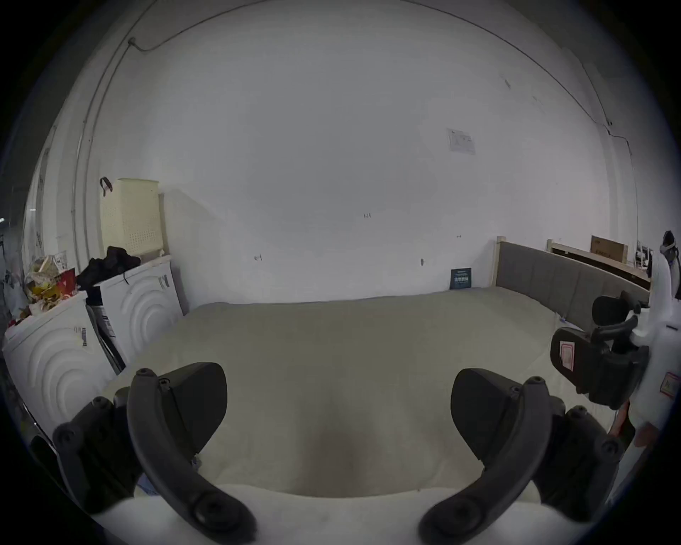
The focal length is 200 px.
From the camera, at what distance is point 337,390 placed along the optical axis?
0.496 meters

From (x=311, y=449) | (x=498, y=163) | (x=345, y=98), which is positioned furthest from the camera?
(x=498, y=163)

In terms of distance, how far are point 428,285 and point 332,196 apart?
796 millimetres

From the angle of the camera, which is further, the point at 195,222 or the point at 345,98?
the point at 195,222

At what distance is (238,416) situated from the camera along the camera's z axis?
0.387m

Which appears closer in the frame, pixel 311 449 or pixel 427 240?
pixel 311 449

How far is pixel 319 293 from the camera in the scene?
3.890 ft

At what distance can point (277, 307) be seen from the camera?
1.063 m

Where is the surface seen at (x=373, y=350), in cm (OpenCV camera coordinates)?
(11.5, 27.0, 67.1)

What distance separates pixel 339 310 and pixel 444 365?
0.575 m

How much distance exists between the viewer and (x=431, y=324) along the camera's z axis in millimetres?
797

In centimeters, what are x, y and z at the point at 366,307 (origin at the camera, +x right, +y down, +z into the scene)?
(13.1, 17.5, 101.6)

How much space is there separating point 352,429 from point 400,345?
37.7cm

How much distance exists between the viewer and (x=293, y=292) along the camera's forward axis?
1.178 meters

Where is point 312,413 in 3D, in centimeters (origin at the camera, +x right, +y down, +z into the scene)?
(-7.0, 34.9, 41.9)

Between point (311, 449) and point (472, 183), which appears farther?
point (472, 183)

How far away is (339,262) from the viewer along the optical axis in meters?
1.143

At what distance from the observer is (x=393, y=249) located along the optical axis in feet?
3.740

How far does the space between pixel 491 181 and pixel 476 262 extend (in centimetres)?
58.6

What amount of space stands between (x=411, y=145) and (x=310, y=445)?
137.8 cm

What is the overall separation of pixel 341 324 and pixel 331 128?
1.035 m

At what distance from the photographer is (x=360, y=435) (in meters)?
0.353

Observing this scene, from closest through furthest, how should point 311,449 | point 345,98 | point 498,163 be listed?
1. point 311,449
2. point 345,98
3. point 498,163
